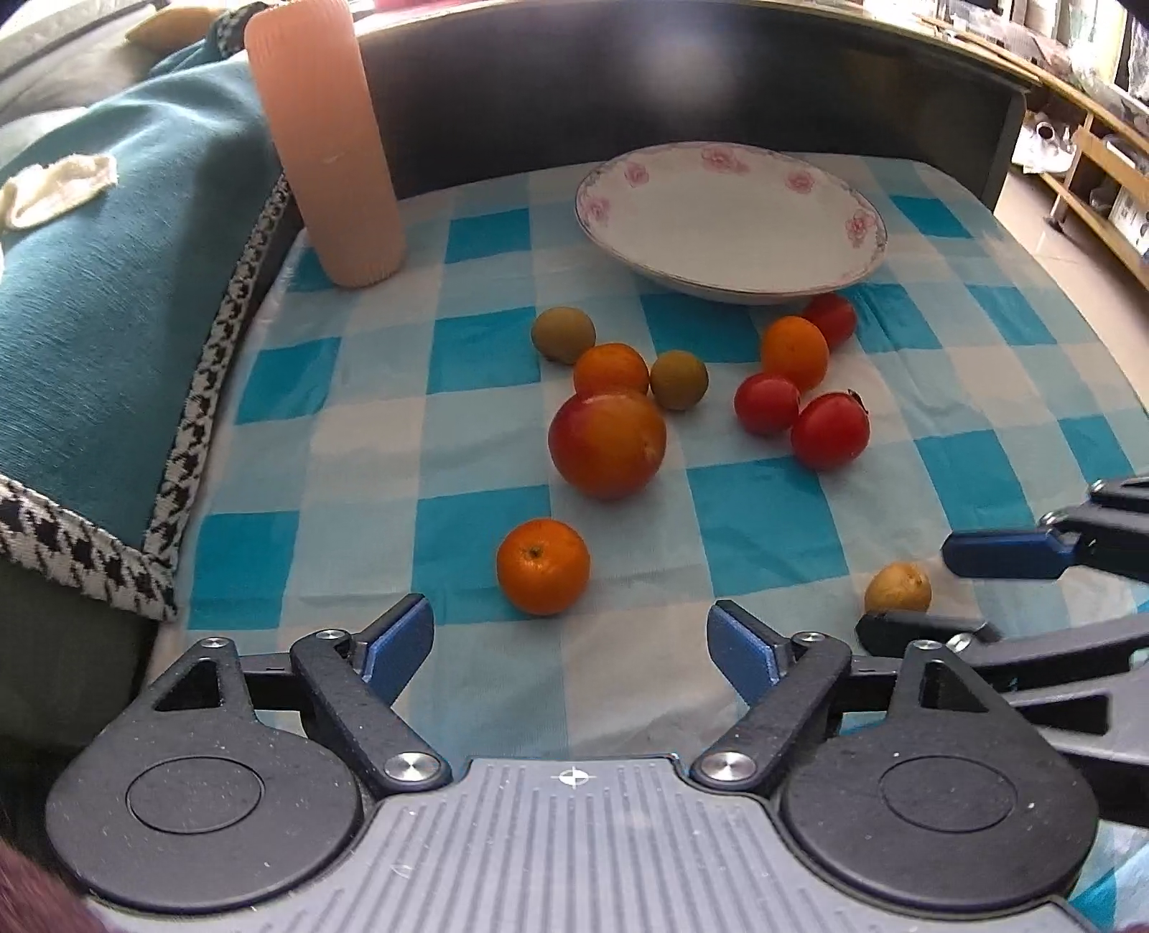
Input: If the picture were mirrored vertically, on which side of the tall pink cylinder at x=327, y=144 would the big red-orange fruit at x=607, y=446 show up, left or right?
A: left B: right
Output: B
Input: In image pixels, stepping by dx = x of the tall pink cylinder at x=327, y=144 minus x of the big red-orange fruit at x=607, y=446 moves you which way, right or left?
A: right B: left
Output: B
Input: If the small yellow fruit at x=898, y=587 tows the small orange at x=544, y=568 behind it, which way is the pair heading in the image, right or left?
A: left B: right
Output: B
Input: Numbering them 1 and 2 from the right in this photo, which gets number 1, the small orange at x=544, y=568 or the small yellow fruit at x=898, y=587?
A: the small yellow fruit B: the small orange
Output: A
Input: In pixel coordinates where y counts downward from the top row, which of the big red-orange fruit at x=607, y=446 or the tall pink cylinder at x=327, y=144 has the larger y value?
A: the tall pink cylinder B: the big red-orange fruit
Output: B
